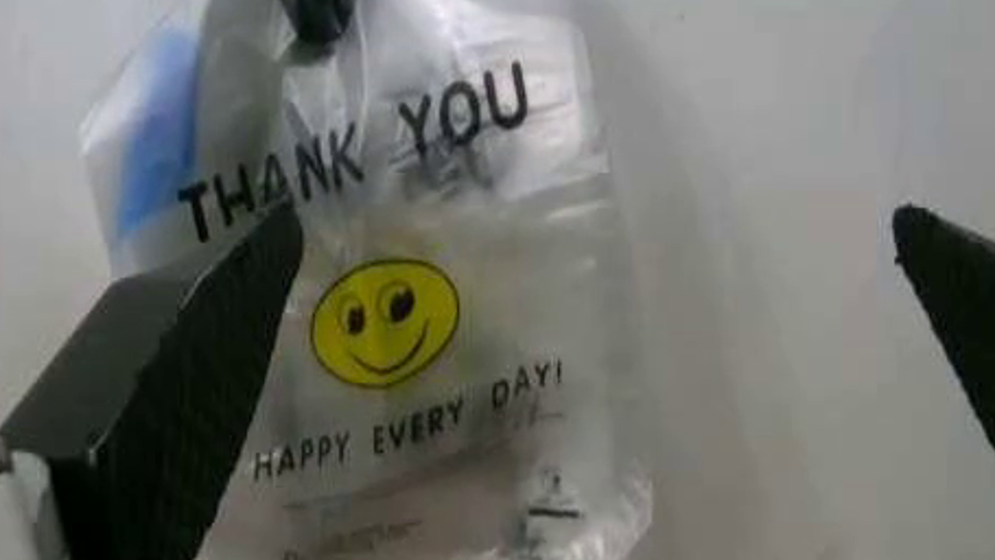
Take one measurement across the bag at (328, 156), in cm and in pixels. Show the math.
Actual size ≈ 30.5 cm
Endpoints: (97, 201), (593, 106)
Apparent size = √((593 − 97)² + (201 − 106)²) = 505 px
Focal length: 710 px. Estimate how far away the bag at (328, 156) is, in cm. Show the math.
Depth = focal length × actual size ÷ apparent size = 710 × 30.5 ÷ 505 = 42.9 cm
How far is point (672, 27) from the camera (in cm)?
48.8
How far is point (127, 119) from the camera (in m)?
0.425
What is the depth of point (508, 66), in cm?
43.8
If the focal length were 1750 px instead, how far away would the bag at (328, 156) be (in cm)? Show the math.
Depth = focal length × actual size ÷ apparent size = 1750 × 30.5 ÷ 505 = 105.7 cm
